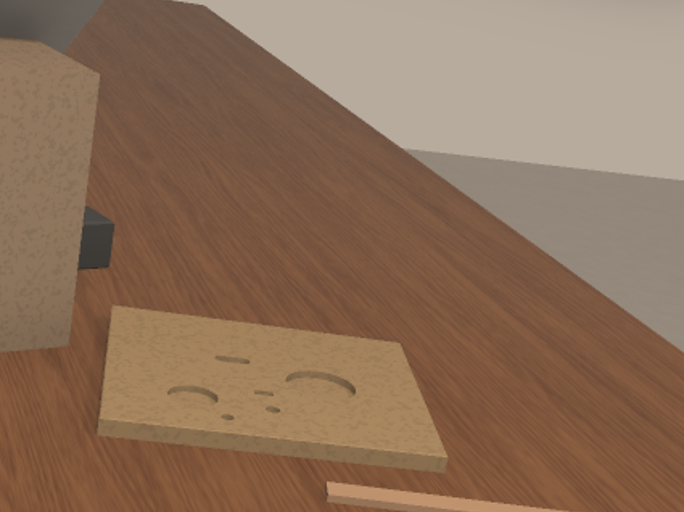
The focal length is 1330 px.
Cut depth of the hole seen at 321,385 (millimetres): 4
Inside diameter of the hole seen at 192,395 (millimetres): 22
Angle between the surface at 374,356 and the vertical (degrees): 90
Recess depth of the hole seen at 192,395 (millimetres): 3
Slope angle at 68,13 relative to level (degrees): 43
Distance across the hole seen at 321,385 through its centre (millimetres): 34
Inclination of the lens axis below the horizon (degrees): 17
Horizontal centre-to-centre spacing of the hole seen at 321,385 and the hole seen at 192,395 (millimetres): 68
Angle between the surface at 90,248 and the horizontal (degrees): 90
